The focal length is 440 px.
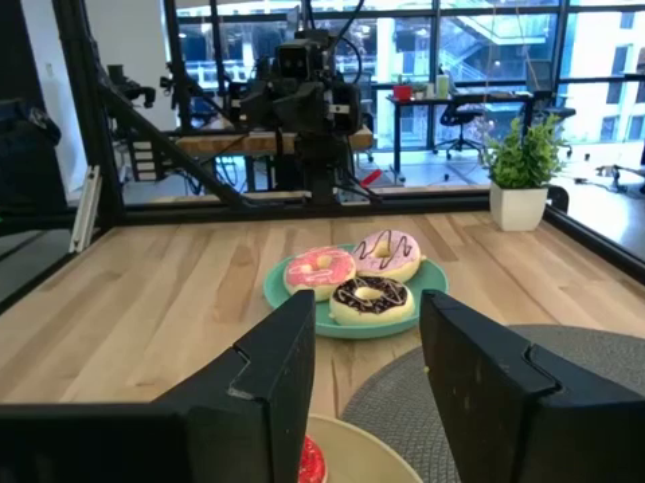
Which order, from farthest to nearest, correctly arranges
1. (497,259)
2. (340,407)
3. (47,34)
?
(47,34) → (497,259) → (340,407)

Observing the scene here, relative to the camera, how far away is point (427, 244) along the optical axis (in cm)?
63.1

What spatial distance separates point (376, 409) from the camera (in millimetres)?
328

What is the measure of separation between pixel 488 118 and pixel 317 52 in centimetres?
425.2

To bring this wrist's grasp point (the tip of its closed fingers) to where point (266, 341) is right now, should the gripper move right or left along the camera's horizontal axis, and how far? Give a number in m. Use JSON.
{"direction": "left", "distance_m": 0.023}

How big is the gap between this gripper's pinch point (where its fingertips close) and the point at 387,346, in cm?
31.0

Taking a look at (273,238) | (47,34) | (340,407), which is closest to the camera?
(340,407)

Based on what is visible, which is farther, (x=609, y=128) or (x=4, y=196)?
(x=609, y=128)

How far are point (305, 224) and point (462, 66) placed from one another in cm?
404.0

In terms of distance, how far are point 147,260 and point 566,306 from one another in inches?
20.89

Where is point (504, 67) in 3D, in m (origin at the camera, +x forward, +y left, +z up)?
(4.124, -1.746, 1.667)

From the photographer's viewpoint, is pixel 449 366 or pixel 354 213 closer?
pixel 449 366

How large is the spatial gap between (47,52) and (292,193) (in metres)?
2.95

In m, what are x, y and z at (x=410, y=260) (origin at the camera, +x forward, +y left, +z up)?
(0.492, -0.099, -0.022)

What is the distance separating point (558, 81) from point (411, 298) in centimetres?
457.9

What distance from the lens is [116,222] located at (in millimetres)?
756

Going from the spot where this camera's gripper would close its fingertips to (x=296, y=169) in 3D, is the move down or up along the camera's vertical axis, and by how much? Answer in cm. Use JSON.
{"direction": "up", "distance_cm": 13.7}

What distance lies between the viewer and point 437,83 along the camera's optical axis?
408.6 centimetres

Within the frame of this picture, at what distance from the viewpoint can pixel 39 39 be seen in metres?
2.87

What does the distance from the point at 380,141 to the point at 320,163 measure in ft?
12.78

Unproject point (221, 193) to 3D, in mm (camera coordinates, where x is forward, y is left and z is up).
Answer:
(749, 172, 81)

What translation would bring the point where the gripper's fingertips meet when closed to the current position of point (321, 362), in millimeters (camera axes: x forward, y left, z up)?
(277, 14, -89)

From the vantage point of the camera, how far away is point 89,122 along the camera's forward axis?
70.2cm

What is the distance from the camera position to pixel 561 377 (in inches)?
2.52

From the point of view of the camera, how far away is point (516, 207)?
25.46 inches

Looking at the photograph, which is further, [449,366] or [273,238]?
[273,238]

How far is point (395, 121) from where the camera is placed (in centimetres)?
430.3
